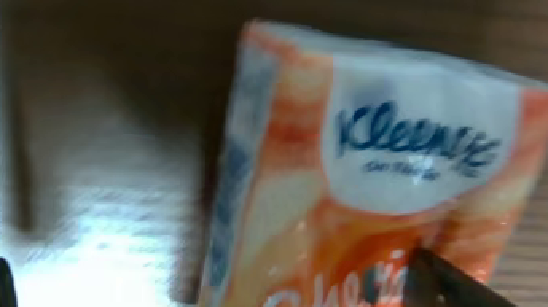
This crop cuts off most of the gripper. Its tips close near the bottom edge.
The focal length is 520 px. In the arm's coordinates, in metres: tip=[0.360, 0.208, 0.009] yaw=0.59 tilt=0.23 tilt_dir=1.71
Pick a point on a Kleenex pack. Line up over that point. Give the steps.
Kleenex pack: at (395, 194)
Where the gripper would land: (199, 301)
Error right in the picture ≈ 0.032 m
Error up in the picture ≈ 0.022 m
Picture right, in the arm's axes = (cos(yaw), sin(yaw)) = (cos(0.59), sin(0.59)) = (0.831, 0.556)
Picture up, in the arm's axes = (-sin(yaw), cos(yaw)) = (-0.556, 0.831)
Move = error right × picture right + error up × picture up = 0.032 × (0.831, 0.556) + 0.022 × (-0.556, 0.831) = (0.014, 0.036) m
Goal = tip + move = (0.360, 0.208) + (0.014, 0.036) = (0.374, 0.244) m
Distance to move = √(0.014² + 0.036²) = 0.039 m
Already lined up (within 0.02 m)? 0.039 ≥ 0.02, so no
